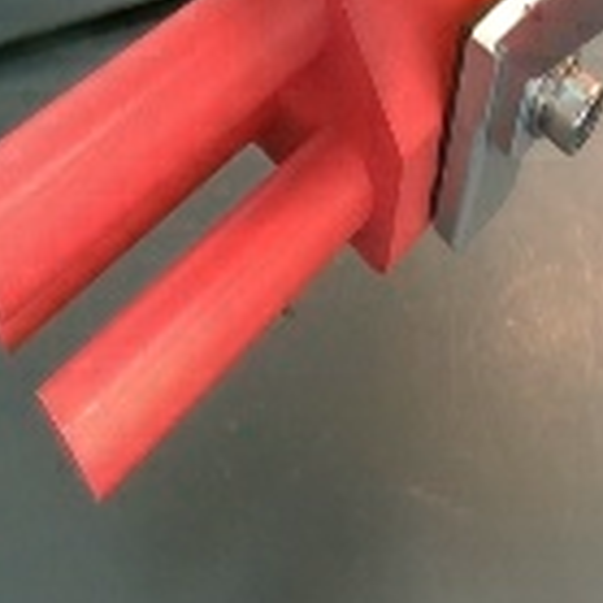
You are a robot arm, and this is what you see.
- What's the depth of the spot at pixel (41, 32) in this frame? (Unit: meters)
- 0.266 m
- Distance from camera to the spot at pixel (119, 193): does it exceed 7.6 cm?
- Yes
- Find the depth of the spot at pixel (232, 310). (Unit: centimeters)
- 11.6 cm
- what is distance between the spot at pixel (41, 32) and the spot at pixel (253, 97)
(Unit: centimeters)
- 18.6 cm
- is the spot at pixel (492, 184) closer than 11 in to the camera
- Yes
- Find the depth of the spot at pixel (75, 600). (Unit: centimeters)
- 17.8 cm
